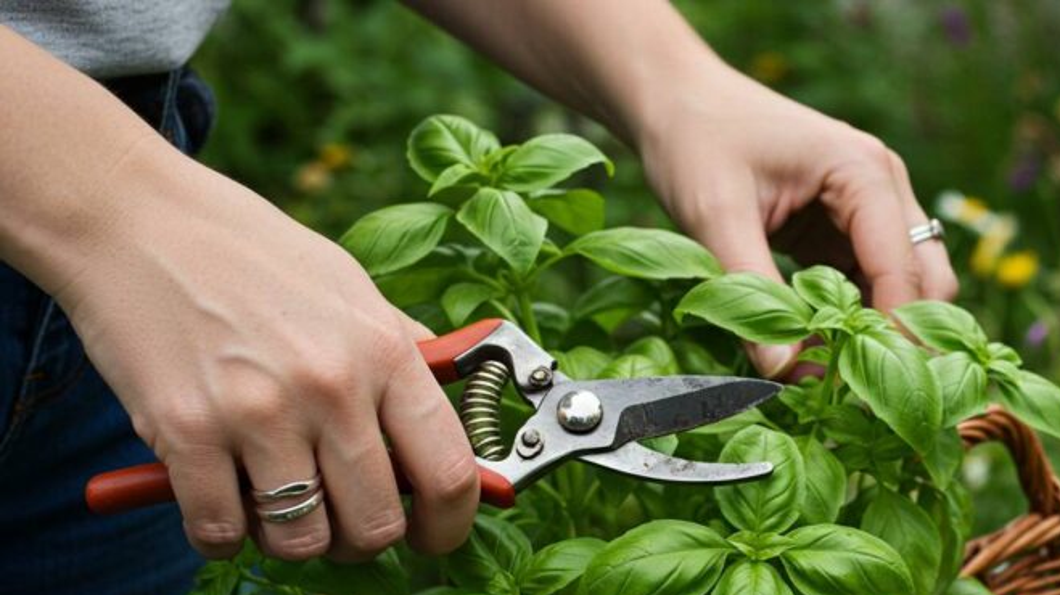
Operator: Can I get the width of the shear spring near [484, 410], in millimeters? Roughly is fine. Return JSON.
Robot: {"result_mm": 12}
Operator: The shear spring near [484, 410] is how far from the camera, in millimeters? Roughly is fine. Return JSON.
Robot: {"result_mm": 795}
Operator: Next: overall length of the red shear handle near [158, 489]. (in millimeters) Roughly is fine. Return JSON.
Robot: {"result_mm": 117}
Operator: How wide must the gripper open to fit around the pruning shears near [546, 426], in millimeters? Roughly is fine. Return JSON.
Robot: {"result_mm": 46}
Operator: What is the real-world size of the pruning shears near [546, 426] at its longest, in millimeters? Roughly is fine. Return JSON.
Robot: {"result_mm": 205}
